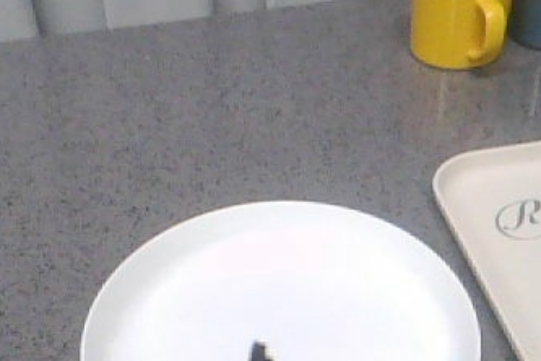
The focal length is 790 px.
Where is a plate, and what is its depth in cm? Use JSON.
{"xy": [358, 311], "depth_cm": 40.8}
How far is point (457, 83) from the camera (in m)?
0.562
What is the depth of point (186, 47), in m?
0.634
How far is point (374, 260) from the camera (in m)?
0.422
